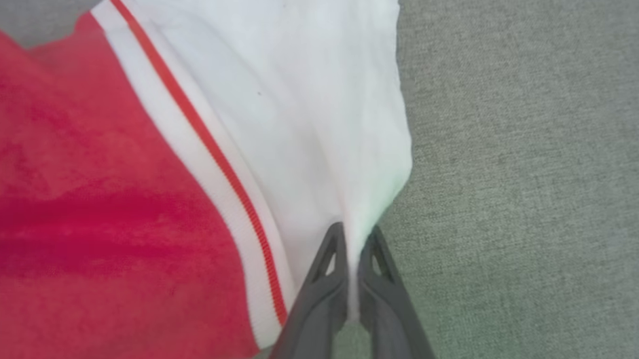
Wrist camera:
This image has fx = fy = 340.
Input: What depth would a depth sensor at the camera report for point (x=244, y=13) in centimetres?
Output: 12.8cm
Input: What's the distance to point (x=497, y=201) from the camera position in centimetres?
Output: 12.5cm
Input: Tell me how far into the scene point (x=539, y=87) sits, measured from the camera. Answer in centimetres.
Output: 13.0cm
Input: How far is point (x=544, y=225) from where the picture was taken in centimetres?
Output: 12.2cm
Input: Please report the distance between the lens and point (x=206, y=78). Answer in centimetres.
Output: 11.7cm
Input: what depth is point (x=489, y=123) at
Answer in centimetres.
Output: 12.9cm
Input: how far is it point (x=544, y=225) to point (x=210, y=27)
Answer in centimetres.
Output: 14.7cm
Input: Work out how far point (x=210, y=27) is from the camera's viewpoint. Answer in centimetres.
Output: 12.7cm
